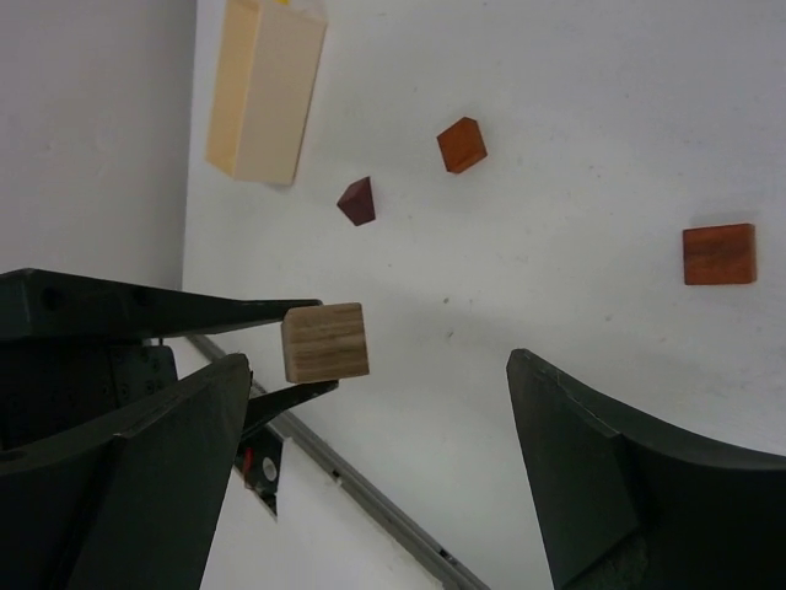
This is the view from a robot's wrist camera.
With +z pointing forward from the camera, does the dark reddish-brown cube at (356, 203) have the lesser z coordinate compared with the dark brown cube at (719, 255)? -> no
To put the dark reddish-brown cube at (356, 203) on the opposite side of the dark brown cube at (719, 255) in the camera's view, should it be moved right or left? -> right
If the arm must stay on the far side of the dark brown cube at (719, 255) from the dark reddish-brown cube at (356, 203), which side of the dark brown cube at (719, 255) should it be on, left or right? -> right
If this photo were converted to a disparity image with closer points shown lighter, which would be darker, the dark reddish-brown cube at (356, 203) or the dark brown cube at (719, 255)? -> the dark reddish-brown cube
